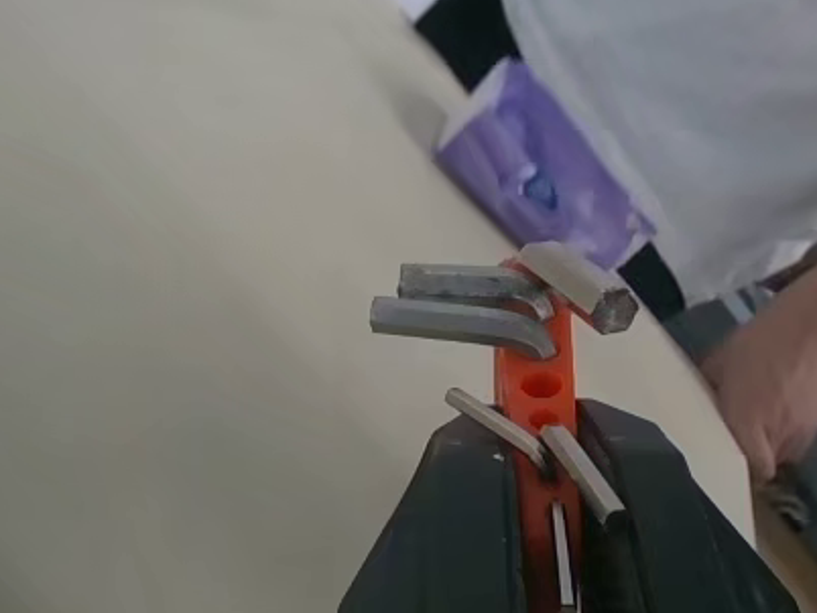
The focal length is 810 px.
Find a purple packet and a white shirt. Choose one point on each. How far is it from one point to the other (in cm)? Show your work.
Purple packet: at (523, 175), depth ≈ 50.0 cm
White shirt: at (791, 35), depth ≈ 64.1 cm
Offset across the image ≈ 26.9 cm
Depth offset = 64.1 - 50.0 = 14.1 cm
Distance = sqrt(offset across the image^2 + depth offset^2) = sqrt(26.9^2 + 14.1^2) = 30.4 cm
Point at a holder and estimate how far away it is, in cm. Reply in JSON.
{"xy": [535, 368], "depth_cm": 9.4}
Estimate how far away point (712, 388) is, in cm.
72.1
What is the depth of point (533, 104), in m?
0.523
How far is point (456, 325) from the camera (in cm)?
9.2
